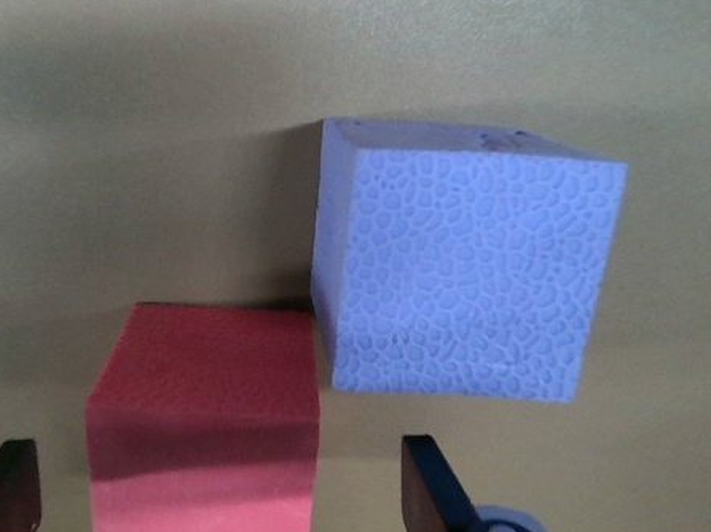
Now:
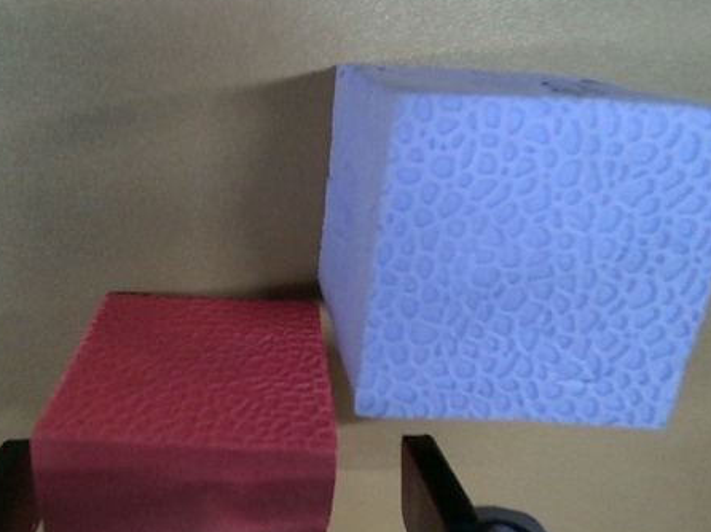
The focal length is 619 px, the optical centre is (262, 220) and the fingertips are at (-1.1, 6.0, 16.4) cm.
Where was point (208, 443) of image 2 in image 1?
[220, 412]
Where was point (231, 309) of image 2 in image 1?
[238, 316]
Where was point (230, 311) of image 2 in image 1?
[237, 317]
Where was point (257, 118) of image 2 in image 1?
[260, 161]
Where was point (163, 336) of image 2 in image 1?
[183, 336]
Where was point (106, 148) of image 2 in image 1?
[137, 184]
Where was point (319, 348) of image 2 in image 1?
[309, 346]
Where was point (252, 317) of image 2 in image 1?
[255, 322]
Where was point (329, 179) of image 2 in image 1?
[318, 208]
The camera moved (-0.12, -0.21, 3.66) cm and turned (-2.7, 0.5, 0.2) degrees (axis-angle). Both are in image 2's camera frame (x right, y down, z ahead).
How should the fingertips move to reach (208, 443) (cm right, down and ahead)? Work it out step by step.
Same point in image 1: (220, 412)
Lens distortion: small
Corrected for the turn = (220, 412) rotated by (2.7, -0.5, -0.2) degrees = (216, 381)
Disparity in y = 381 − 443 = -62 px
Pixels from centre = 381 − 220 = 161 px
Depth = (focal length × move down − pixels from centre × move ahead) ÷ disparity = (619 × (-0.21) − 161 × 3.66) ÷ (-62) = (-129.99 − 589.26) ÷ (-62) = -719.25 ÷ (-62) = 11.6 cm
Right of the camera = (x − centre x) × depth ÷ focal length = (208 − 262) × 11.6 ÷ 619 = -1.0 cm
Down from the camera = (y − centre y) × depth ÷ focal length = (443 − 220) × 11.6 ÷ 619 = 4.2 cm
Offset = (right, down, depth) − fingertips = (-1.0, 4.2, 11.6) − (-1.1, 6.0, 16.4) = (0.1, -1.8, -4.8) cm
Between the fingers? no
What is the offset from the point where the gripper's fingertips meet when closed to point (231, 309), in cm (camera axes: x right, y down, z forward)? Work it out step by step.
Same point in image 1: (238, 316)
Lens distortion: small
Corrected for the turn = (238, 316) rotated by (2.7, -0.5, -0.2) degrees = (233, 286)
Disparity in y = 286 − 309 = -23 px
Pixels from centre = 286 − 220 = 66 px
Depth = (focal length × move down − pixels from centre × move ahead) ÷ disparity = (619 × (-0.21) − 66 × 3.66) ÷ (-23) = (-129.99 − 241.56) ÷ (-23) = -371.55 ÷ (-23) = 16.2 cm
Right of the camera = (x − centre x) × depth ÷ focal length = (231 − 262) × 16.2 ÷ 619 = -0.8 cm
Down from the camera = (y − centre y) × depth ÷ focal length = (309 − 220) × 16.2 ÷ 619 = 2.3 cm
Offset = (right, down, depth) − fingertips = (-0.8, 2.3, 16.2) − (-1.1, 6.0, 16.4) = (0.3, -3.7, -0.2) cm
Between the fingers? no
